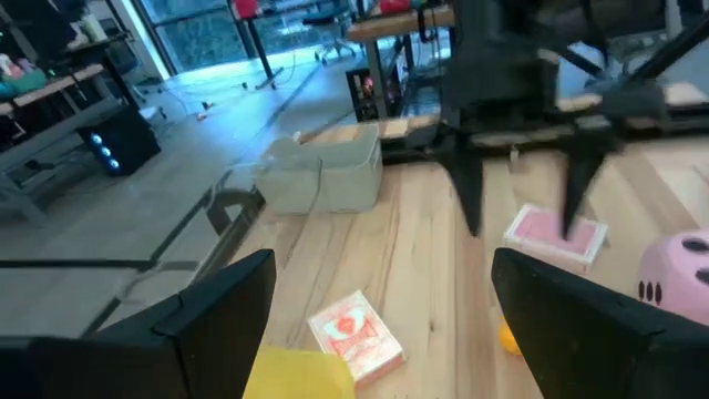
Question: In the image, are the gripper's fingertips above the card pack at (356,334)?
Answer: yes

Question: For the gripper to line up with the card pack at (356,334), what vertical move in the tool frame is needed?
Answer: down 187 mm

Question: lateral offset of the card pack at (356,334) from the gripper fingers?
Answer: left 11 mm

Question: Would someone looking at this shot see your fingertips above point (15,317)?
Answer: yes

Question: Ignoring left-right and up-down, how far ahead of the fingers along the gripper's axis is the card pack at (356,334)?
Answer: about 192 mm

